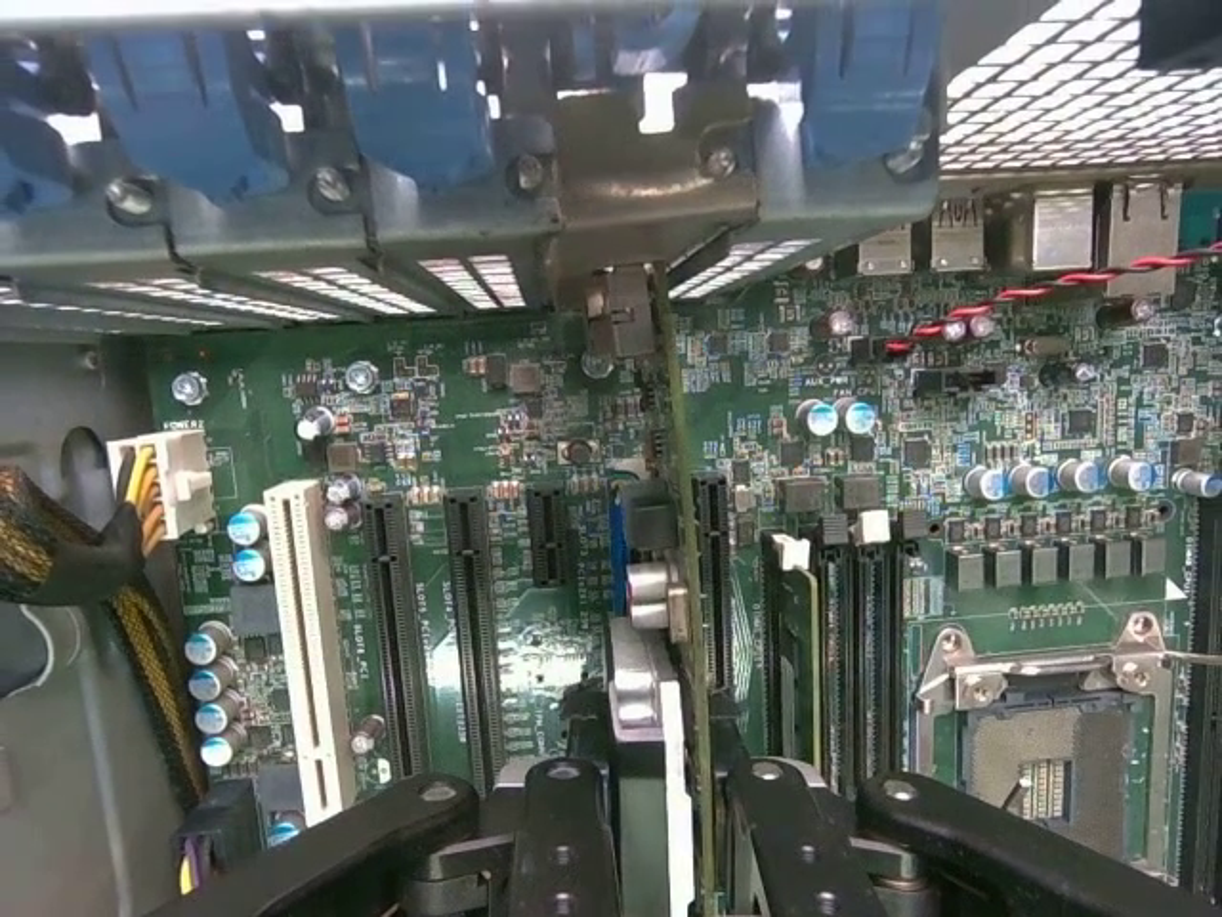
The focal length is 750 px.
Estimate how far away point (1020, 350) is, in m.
0.198
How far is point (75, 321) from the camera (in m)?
0.134
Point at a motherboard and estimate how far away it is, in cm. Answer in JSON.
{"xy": [944, 533], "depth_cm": 20.3}
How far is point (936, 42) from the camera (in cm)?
6.7
